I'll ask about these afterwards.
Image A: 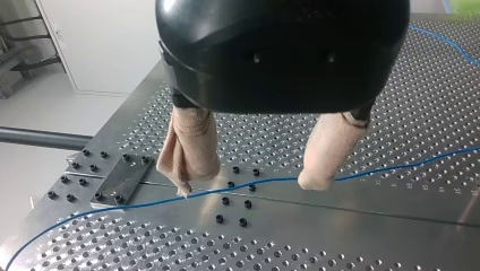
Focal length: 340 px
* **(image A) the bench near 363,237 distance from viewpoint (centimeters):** 40
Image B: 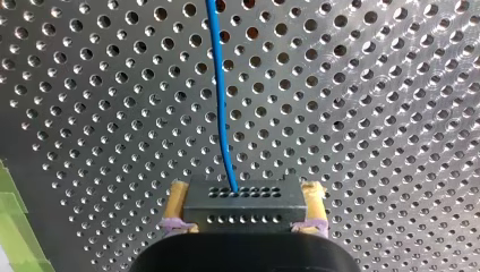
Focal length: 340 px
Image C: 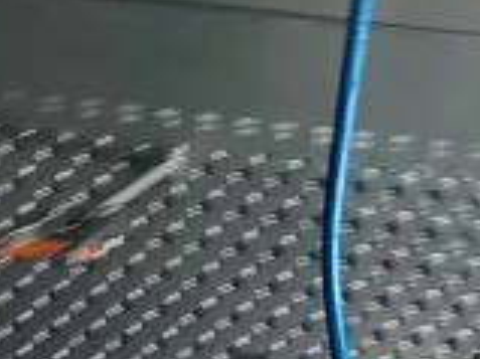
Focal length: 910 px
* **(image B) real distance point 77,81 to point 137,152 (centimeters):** 7
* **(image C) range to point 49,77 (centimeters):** 48
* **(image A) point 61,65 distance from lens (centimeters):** 227
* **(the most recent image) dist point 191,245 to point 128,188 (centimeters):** 8
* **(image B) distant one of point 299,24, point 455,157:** point 455,157
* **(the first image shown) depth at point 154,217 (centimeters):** 44
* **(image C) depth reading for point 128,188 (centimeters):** 42
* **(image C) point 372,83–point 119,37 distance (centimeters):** 13
